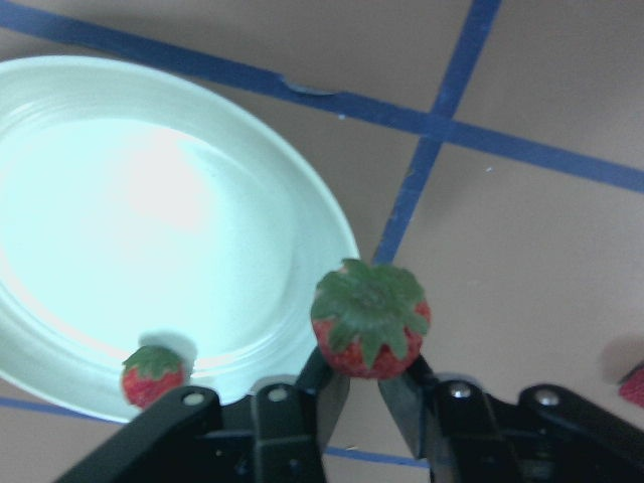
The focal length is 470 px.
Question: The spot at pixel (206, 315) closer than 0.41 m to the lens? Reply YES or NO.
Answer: YES

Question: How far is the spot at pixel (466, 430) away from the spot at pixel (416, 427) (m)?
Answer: roughly 0.010 m

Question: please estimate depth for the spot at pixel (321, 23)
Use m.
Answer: roughly 0.168 m

